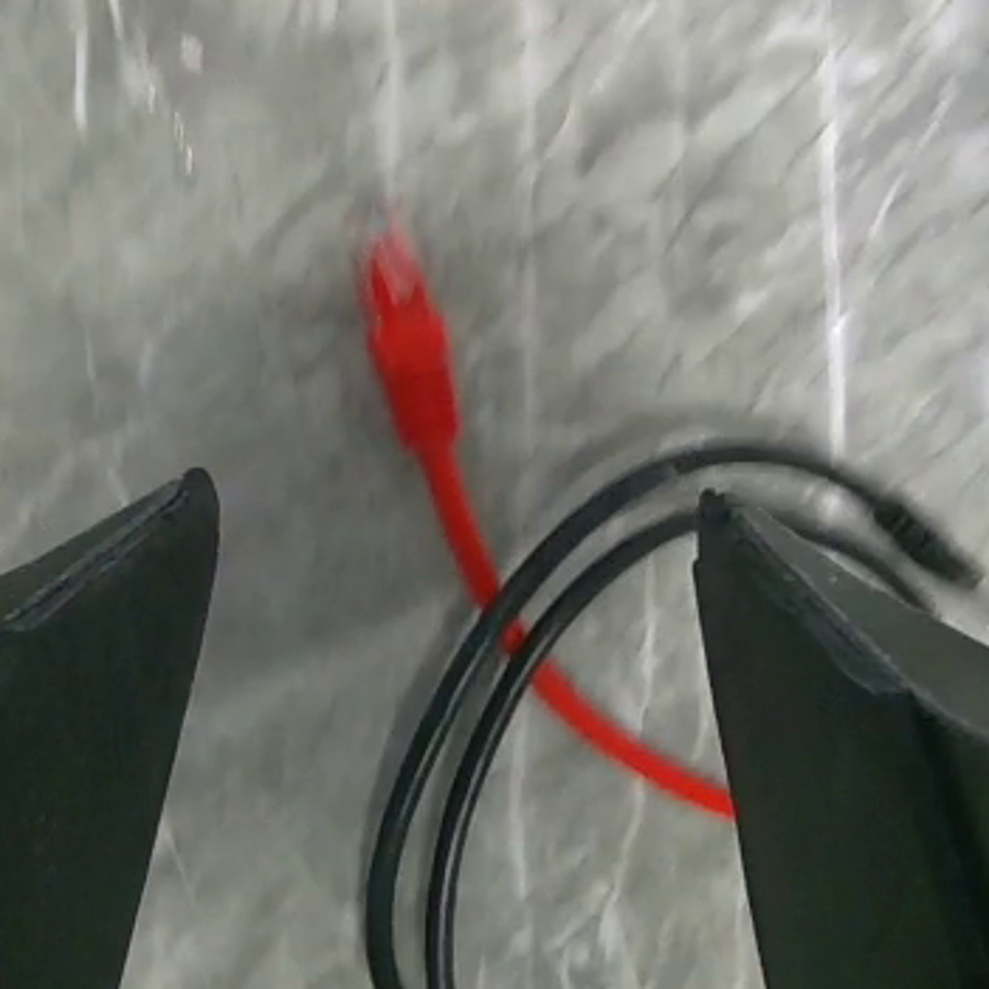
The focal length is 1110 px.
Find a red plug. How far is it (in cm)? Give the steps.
Location: (404, 328)
Edge pixels: (382, 239), (436, 452)
Apparent size = sqrt((436 - 382)^2 + (452 - 239)^2) = 220 px
Real size: about 3.9 cm
Depth = focal length * real size / apparent size = 1110 * 3.9 / 220 = 19.7 cm
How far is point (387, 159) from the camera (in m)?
0.202
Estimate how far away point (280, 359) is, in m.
0.194
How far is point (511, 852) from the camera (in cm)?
21.9
